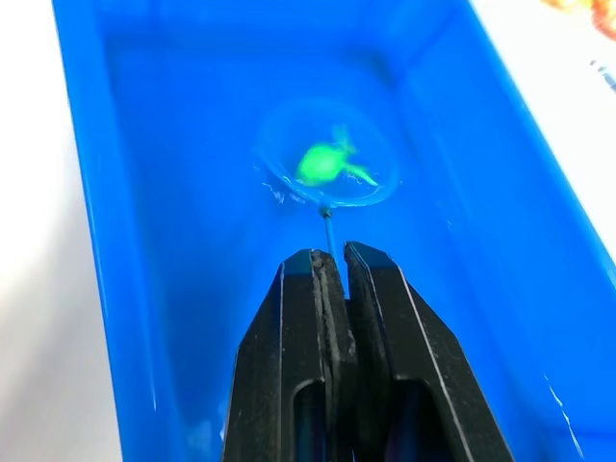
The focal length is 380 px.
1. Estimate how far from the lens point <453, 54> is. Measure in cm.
20.7 centimetres.
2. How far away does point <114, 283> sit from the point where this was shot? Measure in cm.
10.6 centimetres.
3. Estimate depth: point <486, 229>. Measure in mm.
204 millimetres.
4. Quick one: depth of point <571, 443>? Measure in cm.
17.2 centimetres.
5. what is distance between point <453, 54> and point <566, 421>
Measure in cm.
19.4 centimetres.
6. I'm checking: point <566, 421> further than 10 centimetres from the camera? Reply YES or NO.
YES.
